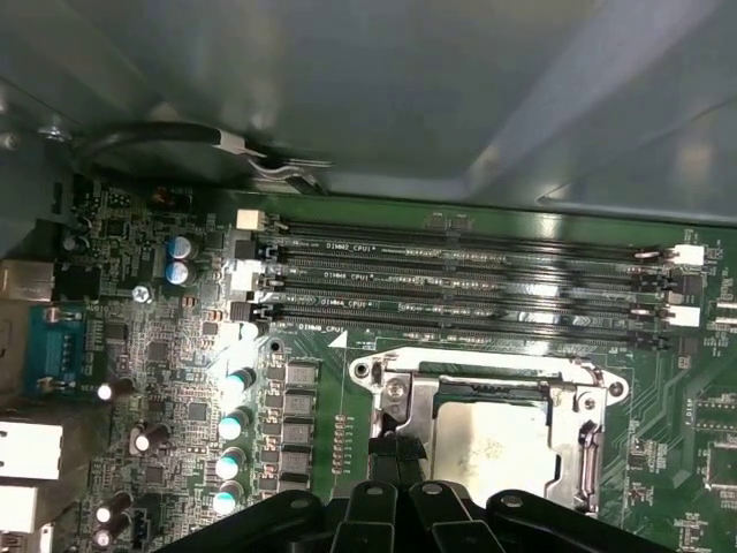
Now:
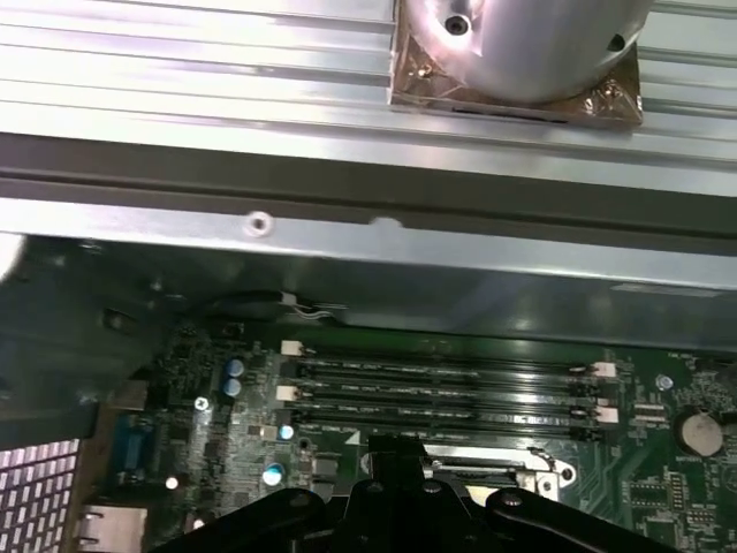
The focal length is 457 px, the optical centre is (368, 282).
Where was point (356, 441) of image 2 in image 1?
[342, 344]
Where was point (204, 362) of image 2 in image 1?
[143, 241]
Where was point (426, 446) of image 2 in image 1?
[433, 352]
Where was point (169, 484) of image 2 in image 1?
[102, 394]
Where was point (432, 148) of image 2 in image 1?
out of view
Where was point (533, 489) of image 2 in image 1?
[571, 409]
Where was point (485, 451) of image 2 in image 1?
[510, 358]
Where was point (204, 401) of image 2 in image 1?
[144, 291]
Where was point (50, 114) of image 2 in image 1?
out of view
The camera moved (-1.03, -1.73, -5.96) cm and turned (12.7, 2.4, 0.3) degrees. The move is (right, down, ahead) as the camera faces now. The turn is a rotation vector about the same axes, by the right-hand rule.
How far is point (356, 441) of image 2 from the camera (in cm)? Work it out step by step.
Match in image 1: (342, 344)
Lens distortion: small
Without the rotation = (342, 344) rotated by (-12.7, -2.4, -0.3) degrees = (321, 453)
Parallax in x = 321 − 356 = -35 px
Pixels from centre = 321 − 368 = -47 px
Depth = (focal length × move right − pixels from centre × move ahead) ÷ parallax = (457 × (-1.03) − (-47) × (-5.96)) ÷ (-35) = (-470.71 − 280.12) ÷ (-35) = -750.83 ÷ (-35) = 21.5 cm
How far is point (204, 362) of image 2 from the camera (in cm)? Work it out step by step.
Match in image 1: (143, 241)
Lens distortion: small
Without the rotation = (143, 241) rotated by (-12.7, -2.4, -0.3) degrees = (117, 344)
Parallax in x = 117 − 204 = -87 px
Pixels from centre = 117 − 368 = -251 px
Depth = (focal length × move right − pixels from centre × move ahead) ÷ parallax = (457 × (-1.03) − (-251) × (-5.96)) ÷ (-87) = (-470.71 − 1495.96) ÷ (-87) = -1966.67 ÷ (-87) = 22.6 cm
